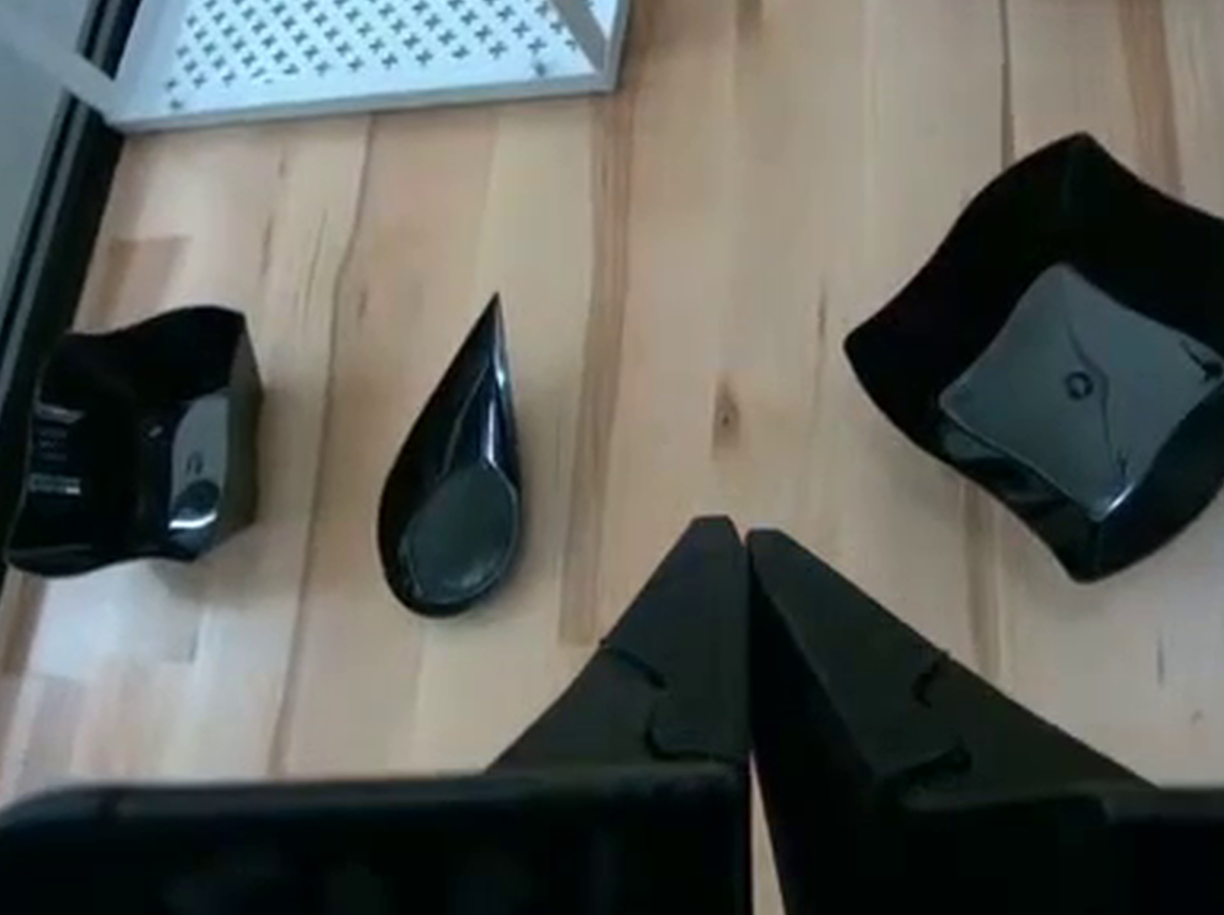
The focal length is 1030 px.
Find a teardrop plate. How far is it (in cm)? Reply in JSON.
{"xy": [456, 459], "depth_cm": 31.6}
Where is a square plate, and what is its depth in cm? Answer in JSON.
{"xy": [1098, 398], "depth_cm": 26.7}
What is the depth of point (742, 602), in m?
0.085
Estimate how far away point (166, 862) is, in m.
0.036
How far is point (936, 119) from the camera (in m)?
0.313
